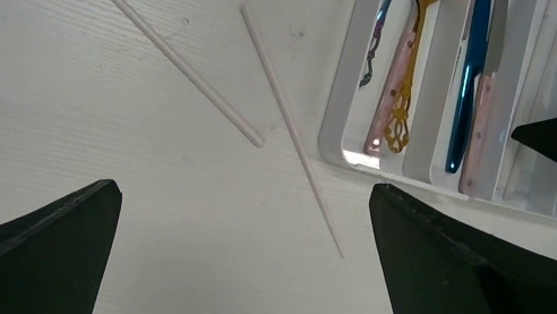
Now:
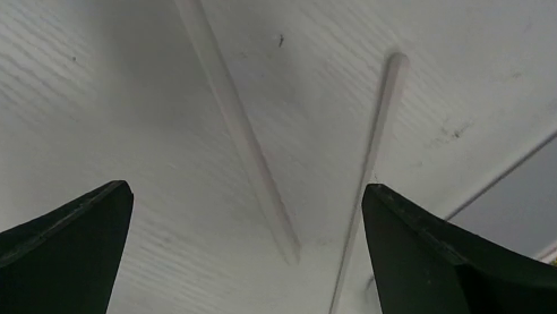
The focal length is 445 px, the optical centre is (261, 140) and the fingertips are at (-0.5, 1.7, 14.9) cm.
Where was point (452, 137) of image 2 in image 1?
[300, 36]
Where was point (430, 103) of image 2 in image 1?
[276, 23]
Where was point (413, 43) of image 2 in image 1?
out of view
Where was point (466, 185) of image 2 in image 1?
[329, 60]
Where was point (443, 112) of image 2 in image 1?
[286, 25]
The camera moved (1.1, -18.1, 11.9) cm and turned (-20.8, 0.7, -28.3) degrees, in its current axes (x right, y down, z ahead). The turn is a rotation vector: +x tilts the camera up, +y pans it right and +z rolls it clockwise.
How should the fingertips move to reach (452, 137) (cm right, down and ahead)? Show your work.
Match in image 1: (300, 36)
Lens distortion: small
Corrected for the turn = (300, 36) rotated by (20.8, -0.7, 28.3) degrees = (395, -114)
Shift in y = -114 - 137 = -251 px
Pixels from centre = -114 - 140 = -254 px
Depth = (focal length × move down - pixels from centre × move ahead) / shift = (445 × (-18.1) - (-254) × 11.9) / (-251) = (-8054.5 - (-3022.6)) / (-251) = -5031.9 / (-251) = 20.0 cm
Right of the camera = (x - centre x) × depth / focal length = (452 - 261) × 20.0 / 445 = 8.6 cm
Down from the camera = (y - centre y) × depth / focal length = (137 - 140) × 20.0 / 445 = -0.1 cm
Offset = (right, down, depth) - fingertips = (8.6, -0.1, 20.0) - (-0.5, 1.7, 14.9) = (9.1, -1.8, 5.1) cm
Would the fingertips close on that exact spot? no
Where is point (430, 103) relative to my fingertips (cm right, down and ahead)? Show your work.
Match in image 1: (276, 23)
Lens distortion: small
Corrected for the turn = (276, 23) rotated by (20.8, -0.7, 28.3) degrees = (380, -144)
Shift in y = -144 - 103 = -247 px
Pixels from centre = -144 - 140 = -284 px
Depth = (focal length × move down - pixels from centre × move ahead) / shift = (445 × (-18.1) - (-284) × 11.9) / (-247) = (-8054.5 - (-3379.6)) / (-247) = -4674.9 / (-247) = 18.9 cm
Right of the camera = (x - centre x) × depth / focal length = (430 - 261) × 18.9 / 445 = 7.2 cm
Down from the camera = (y - centre y) × depth / focal length = (103 - 140) × 18.9 / 445 = -1.6 cm
Offset = (right, down, depth) - fingertips = (7.2, -1.6, 18.9) - (-0.5, 1.7, 14.9) = (7.7, -3.3, 4.0) cm
Would the fingertips close on that exact spot? no
